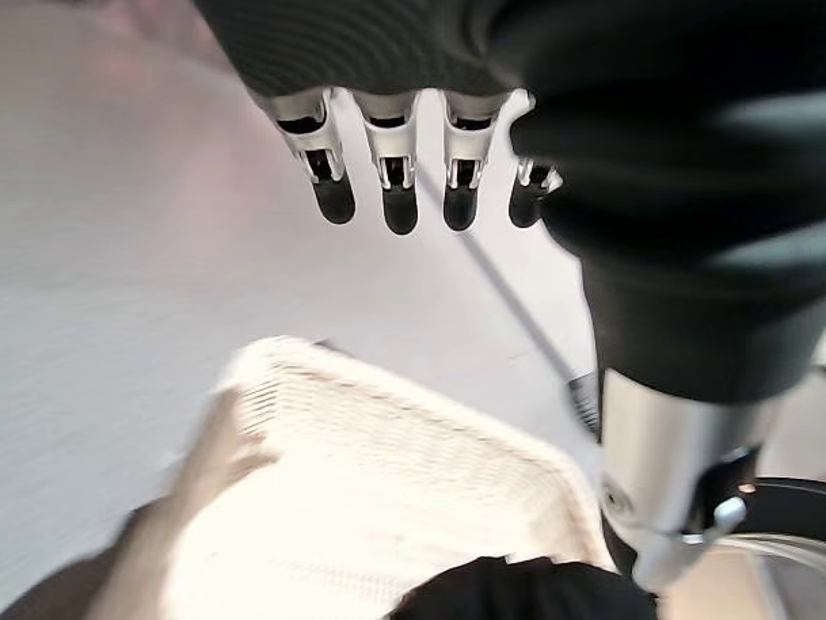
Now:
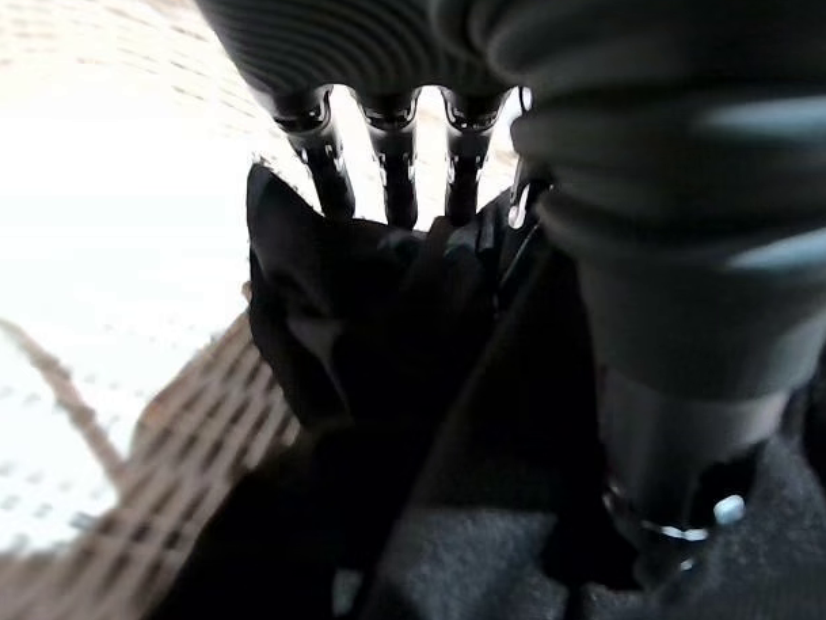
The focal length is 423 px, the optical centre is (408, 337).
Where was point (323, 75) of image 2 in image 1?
on the gripper
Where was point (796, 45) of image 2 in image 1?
on the gripper
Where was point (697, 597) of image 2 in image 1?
out of view
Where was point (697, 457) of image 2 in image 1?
on the gripper
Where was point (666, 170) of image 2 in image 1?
on the gripper
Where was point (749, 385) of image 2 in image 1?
on the gripper
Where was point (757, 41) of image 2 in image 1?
on the gripper
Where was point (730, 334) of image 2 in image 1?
on the gripper
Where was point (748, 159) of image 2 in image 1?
on the gripper
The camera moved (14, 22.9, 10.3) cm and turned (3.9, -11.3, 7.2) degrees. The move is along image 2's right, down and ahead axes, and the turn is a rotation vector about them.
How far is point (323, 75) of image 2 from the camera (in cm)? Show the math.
Match in image 1: it moves with the camera, so can't triangulate
Depth by eye ~ 8.3 cm
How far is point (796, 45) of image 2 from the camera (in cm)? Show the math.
Match in image 1: it moves with the camera, so can't triangulate
Depth by eye ~ 4.0 cm
